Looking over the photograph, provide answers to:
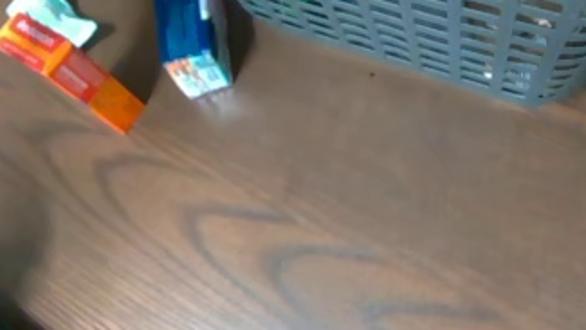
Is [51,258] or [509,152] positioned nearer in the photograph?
[509,152]

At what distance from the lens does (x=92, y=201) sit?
605 mm

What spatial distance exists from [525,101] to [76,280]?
453 millimetres

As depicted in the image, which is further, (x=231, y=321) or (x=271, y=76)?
(x=271, y=76)

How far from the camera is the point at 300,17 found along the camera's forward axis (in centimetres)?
54.4

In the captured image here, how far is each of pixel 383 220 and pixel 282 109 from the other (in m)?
0.152

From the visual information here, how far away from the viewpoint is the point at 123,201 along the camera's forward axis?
59.8 centimetres

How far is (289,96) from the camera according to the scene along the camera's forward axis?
59.2cm

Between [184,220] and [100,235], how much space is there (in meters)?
0.087

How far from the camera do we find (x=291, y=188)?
1.843 feet

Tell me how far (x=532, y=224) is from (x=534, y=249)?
22 mm

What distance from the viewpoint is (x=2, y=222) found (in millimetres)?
622

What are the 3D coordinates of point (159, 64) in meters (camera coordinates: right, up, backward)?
(-0.144, 0.110, -0.639)

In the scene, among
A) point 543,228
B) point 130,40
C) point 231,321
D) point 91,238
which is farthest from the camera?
point 130,40

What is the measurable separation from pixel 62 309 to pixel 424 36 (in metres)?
0.417

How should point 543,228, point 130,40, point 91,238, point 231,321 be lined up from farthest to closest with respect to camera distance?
point 130,40 > point 91,238 > point 231,321 > point 543,228

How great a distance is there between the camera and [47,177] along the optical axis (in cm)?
62.6

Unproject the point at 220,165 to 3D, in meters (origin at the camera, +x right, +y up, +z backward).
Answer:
(-0.070, 0.001, -0.585)

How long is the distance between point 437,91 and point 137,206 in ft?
1.030

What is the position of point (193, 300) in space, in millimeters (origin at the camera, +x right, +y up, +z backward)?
(-88, -121, -551)

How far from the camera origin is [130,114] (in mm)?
610

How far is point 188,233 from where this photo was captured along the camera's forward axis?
0.572m

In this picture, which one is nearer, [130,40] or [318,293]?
[318,293]
